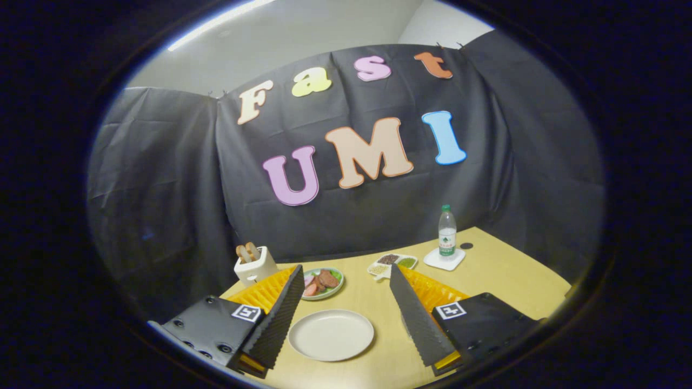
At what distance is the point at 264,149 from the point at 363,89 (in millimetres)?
638

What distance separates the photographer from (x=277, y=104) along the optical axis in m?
0.797

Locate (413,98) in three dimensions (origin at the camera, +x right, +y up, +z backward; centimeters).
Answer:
(31.8, 59.1, -70.0)

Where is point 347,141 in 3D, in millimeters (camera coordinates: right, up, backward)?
(-10, 320, -784)

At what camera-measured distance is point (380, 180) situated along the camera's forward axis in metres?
0.795

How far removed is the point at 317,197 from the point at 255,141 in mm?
524

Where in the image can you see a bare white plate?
[330,334]

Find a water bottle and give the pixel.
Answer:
(446,231)

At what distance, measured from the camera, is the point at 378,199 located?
810 millimetres

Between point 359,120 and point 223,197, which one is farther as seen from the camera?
point 223,197

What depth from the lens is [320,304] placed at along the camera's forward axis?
46.1 cm

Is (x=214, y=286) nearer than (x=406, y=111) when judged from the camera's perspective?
No

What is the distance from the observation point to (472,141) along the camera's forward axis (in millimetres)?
685

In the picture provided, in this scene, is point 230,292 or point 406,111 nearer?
point 230,292

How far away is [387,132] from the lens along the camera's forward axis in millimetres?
752

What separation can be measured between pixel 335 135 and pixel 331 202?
37.3 cm

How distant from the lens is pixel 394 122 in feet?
2.424

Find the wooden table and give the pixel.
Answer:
(508, 275)

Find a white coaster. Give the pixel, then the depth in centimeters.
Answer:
[444, 259], 55.6 centimeters

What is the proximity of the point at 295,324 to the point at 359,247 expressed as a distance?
57.3 centimetres

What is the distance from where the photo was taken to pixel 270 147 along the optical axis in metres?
0.839
